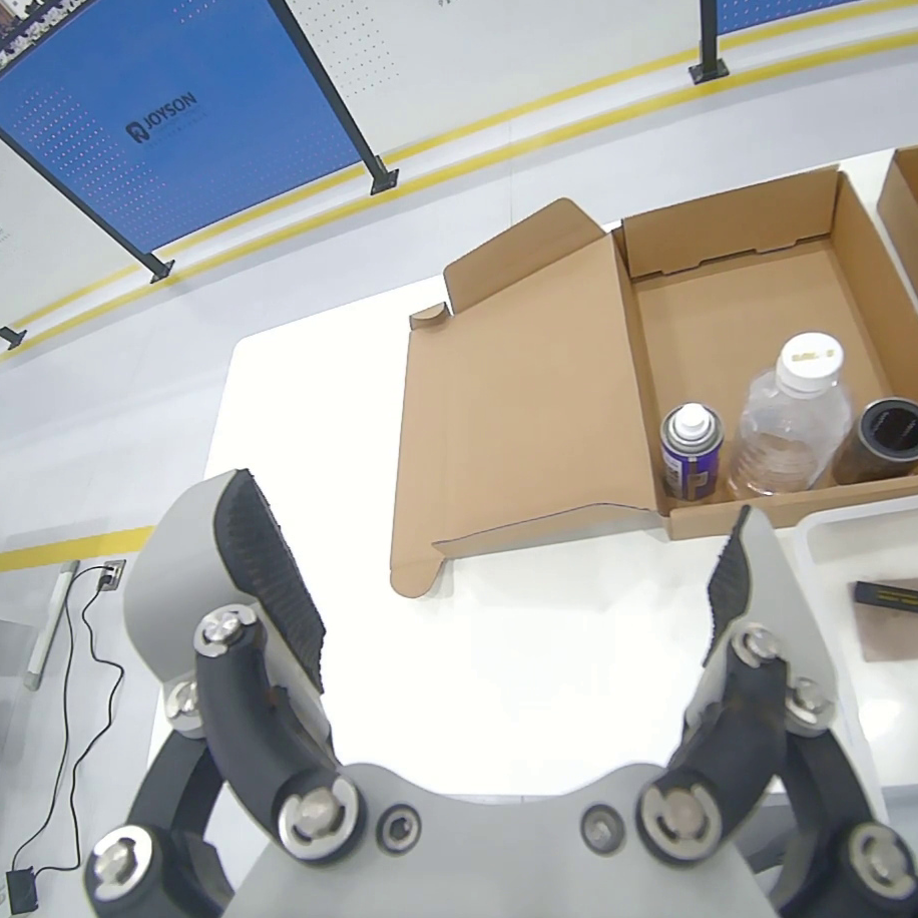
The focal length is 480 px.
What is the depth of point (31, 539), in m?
1.973
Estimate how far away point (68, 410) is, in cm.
229.7
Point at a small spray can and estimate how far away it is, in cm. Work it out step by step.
Location: (692, 433)
Opposite edges: (662, 451), (720, 451)
Span in the image = 720 - 662 = 58 px
Physical span ~ 4.1 cm
Distance from the camera = focal length * physical span / span in the image = 480 * 4.1 / 58 = 33.9 cm
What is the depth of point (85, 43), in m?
1.657
